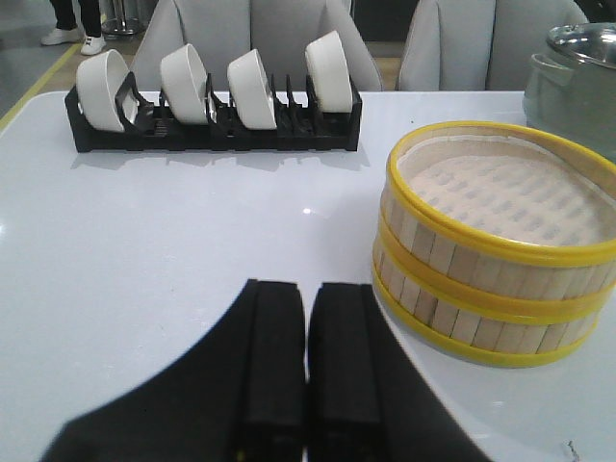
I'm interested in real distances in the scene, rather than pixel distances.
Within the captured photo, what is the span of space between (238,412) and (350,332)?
0.101ft

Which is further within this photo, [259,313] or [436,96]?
[436,96]

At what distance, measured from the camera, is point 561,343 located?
0.401m

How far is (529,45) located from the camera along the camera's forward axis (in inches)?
40.98

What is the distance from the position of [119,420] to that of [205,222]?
1.631 feet

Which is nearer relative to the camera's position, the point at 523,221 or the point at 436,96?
the point at 523,221

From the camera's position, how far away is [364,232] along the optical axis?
21.83 inches

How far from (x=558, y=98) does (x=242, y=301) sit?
0.739 meters

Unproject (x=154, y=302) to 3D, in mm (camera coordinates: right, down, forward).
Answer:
(-145, 88, 447)

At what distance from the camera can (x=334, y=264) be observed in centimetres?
50.5

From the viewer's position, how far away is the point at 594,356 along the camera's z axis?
42.2cm

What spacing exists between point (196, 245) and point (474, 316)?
0.957ft

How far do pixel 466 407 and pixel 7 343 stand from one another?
1.259 feet

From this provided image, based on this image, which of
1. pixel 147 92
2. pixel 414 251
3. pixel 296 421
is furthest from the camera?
pixel 147 92

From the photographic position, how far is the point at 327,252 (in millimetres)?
521

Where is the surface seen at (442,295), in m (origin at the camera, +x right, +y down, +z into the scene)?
(0.111, 0.071, 0.394)

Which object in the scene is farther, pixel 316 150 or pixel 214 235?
pixel 316 150

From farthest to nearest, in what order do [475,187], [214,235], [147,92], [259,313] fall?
[147,92] → [214,235] → [475,187] → [259,313]

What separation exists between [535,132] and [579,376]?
0.245 m

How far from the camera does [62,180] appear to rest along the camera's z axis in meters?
0.609

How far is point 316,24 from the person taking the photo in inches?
37.14

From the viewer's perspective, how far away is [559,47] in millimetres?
698

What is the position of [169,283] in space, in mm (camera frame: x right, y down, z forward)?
(-137, 73, 467)
